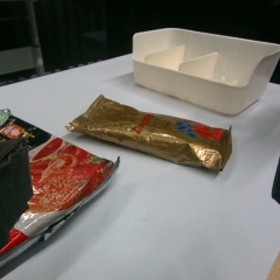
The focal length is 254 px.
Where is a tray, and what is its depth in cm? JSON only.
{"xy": [208, 88], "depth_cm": 38.8}
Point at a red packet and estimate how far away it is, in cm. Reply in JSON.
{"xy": [56, 175], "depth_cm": 21.1}
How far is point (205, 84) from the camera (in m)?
0.39
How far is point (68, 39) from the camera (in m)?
2.37
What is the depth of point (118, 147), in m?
0.32
